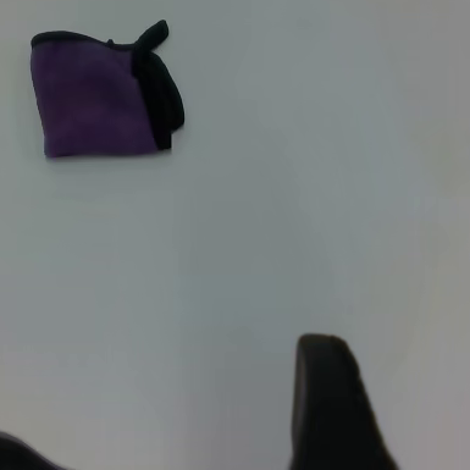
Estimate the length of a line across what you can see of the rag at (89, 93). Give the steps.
Physical size ≈ 10.8 cm
Opposite edges: (36, 99), (174, 85)
Size in the image = √((174 − 36)² + (99 − 85)²) = 139 px
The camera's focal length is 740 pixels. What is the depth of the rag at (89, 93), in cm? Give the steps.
Depth = focal length × physical size / size in the image = 740 × 10.8 / 139 = 57.5 cm
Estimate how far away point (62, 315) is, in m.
0.494
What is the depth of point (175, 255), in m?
0.516
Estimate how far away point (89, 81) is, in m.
0.574
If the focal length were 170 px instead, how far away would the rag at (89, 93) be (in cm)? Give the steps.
Depth = focal length × physical size / size in the image = 170 × 10.8 / 139 = 13.2 cm
